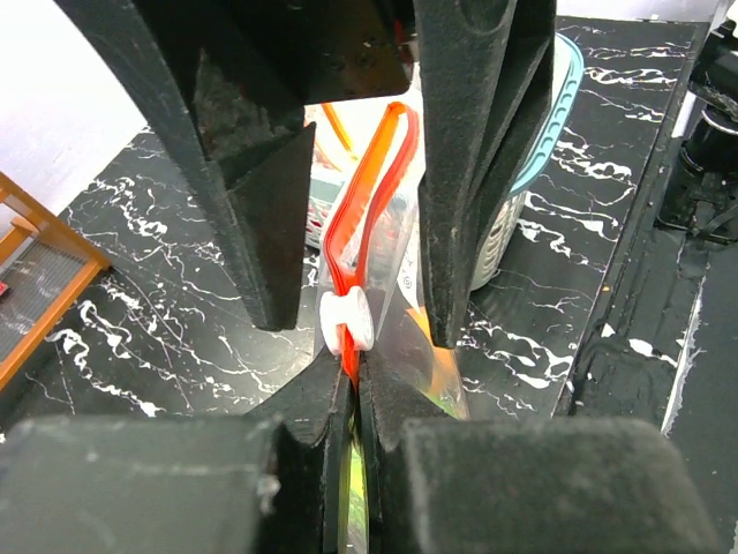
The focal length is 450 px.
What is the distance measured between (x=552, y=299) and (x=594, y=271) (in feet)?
0.164

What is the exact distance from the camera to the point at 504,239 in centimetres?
40.1

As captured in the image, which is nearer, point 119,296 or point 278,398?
point 278,398

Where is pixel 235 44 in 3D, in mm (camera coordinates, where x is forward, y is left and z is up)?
(114, 32, 60)

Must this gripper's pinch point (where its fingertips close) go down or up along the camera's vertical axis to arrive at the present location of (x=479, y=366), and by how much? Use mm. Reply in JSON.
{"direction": "down", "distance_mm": 58}

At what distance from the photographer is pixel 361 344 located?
4.51 inches

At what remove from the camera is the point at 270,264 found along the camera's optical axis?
0.414ft

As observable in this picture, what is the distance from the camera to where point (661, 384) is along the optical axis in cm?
36.5

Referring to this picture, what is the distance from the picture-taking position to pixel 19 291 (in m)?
0.586

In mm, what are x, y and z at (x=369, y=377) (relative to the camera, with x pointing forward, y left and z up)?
(101, -2, -22)

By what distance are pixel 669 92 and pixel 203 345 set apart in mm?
602

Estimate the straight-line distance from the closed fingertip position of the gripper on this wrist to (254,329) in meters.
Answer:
0.348

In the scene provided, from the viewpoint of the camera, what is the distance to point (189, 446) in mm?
32

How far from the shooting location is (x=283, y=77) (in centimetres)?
13.6

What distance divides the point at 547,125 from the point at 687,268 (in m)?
0.224

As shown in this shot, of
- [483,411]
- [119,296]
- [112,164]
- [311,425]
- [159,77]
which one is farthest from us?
[112,164]

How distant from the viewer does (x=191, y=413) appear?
44.2 cm

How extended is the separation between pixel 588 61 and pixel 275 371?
0.545 meters

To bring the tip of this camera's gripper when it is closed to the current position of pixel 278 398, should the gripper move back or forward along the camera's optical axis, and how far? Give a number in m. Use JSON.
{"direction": "back", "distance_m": 0.060}

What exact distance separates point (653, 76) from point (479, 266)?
371mm

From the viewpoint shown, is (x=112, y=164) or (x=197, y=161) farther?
(x=112, y=164)

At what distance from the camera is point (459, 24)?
0.245 feet

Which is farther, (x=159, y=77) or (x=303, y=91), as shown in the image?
(x=303, y=91)

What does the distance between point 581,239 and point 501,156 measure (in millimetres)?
373

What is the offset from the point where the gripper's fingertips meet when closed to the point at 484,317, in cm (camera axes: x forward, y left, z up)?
(27.9, -11.9, -1.7)

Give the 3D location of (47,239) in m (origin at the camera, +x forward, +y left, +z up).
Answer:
(0.583, 0.408, 0.053)

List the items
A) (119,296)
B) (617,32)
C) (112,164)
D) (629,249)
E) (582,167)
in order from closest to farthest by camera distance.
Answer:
(629,249), (582,167), (119,296), (617,32), (112,164)
